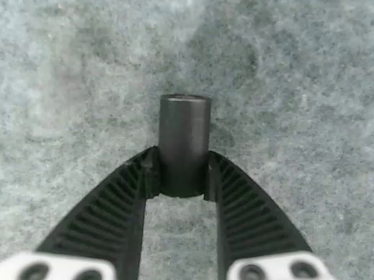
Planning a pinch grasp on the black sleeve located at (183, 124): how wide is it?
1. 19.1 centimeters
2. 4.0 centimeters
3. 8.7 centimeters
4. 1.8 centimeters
4
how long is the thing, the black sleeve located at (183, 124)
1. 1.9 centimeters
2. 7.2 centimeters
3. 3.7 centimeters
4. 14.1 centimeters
3
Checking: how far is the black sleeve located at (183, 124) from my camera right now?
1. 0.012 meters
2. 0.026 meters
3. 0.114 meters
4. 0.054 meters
3
